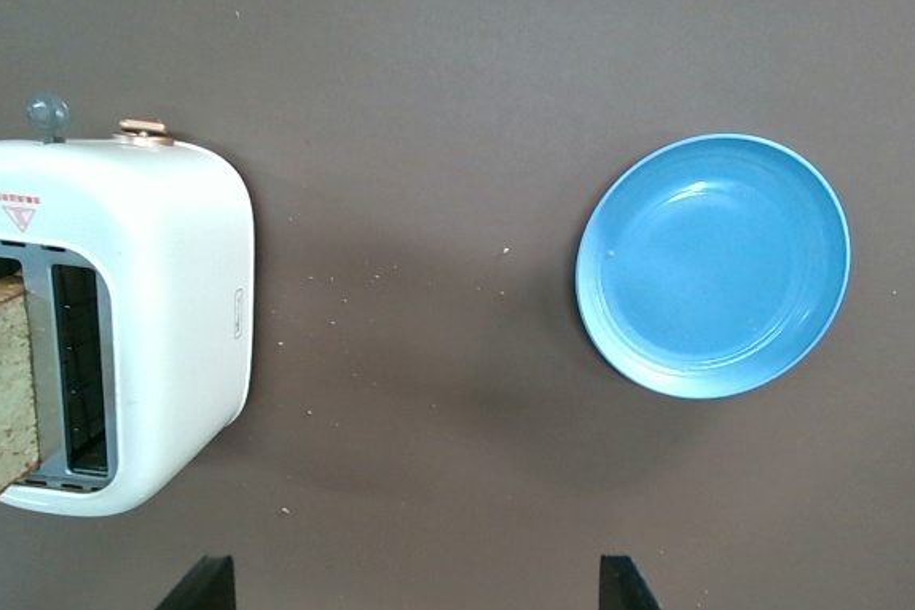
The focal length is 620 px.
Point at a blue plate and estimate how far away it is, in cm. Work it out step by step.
Pixel: (713, 263)
Opposite edges: (577, 265), (848, 265)
Size in the image = 848 - 577 = 271 px
Real size ~ 19.5 cm
Distance from the camera = focal length * real size / size in the image = 620 * 19.5 / 271 = 44.6 cm
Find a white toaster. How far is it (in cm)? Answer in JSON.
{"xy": [128, 228], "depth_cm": 32.5}
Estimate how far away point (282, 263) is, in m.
0.491
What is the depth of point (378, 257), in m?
0.487
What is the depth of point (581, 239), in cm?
47.5
